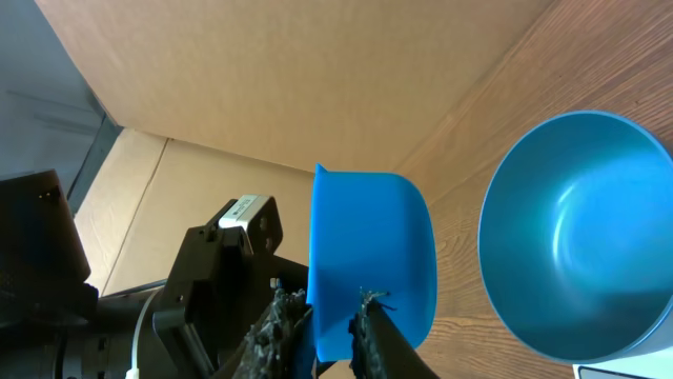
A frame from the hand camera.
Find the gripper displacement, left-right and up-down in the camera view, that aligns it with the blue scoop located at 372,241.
Right by 14 mm / up by 4 mm.
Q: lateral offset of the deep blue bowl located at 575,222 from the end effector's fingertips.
Right by 206 mm.
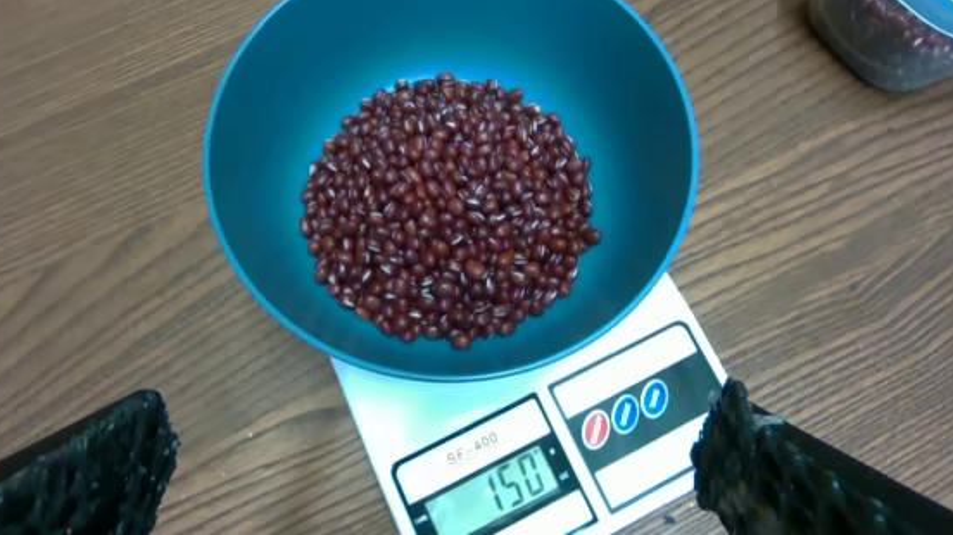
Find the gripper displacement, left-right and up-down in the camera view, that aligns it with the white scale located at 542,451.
Right by 40 mm / down by 112 mm.
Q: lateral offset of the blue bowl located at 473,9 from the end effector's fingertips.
Right by 12 mm.
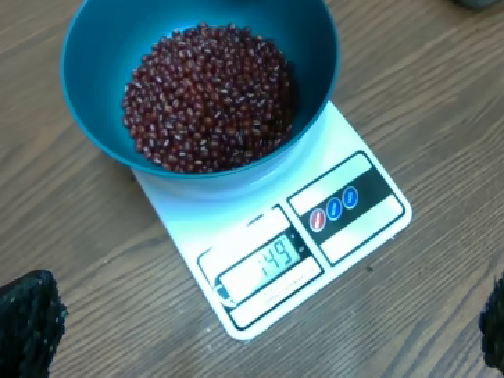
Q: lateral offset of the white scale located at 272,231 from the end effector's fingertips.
Left by 6 mm.
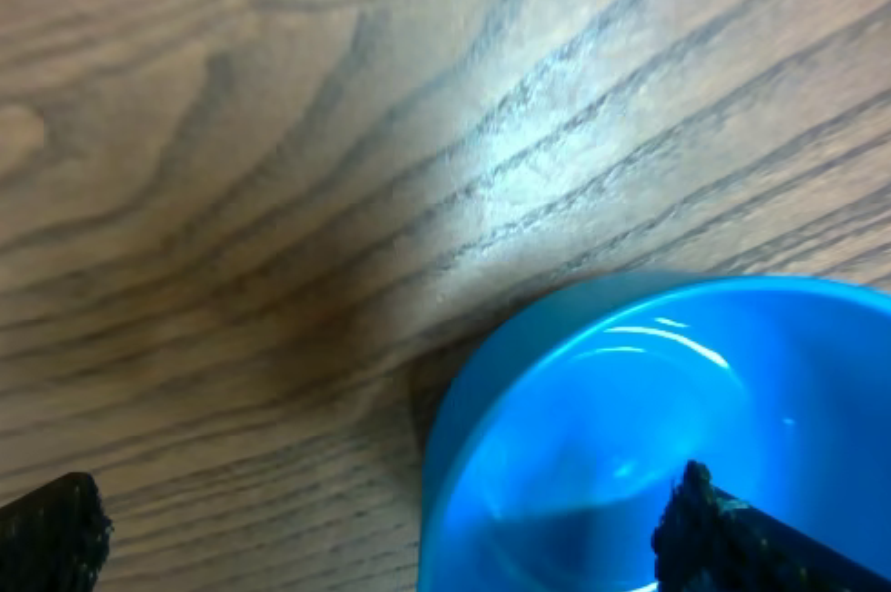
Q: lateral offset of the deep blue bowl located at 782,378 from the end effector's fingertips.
Right by 75 mm.
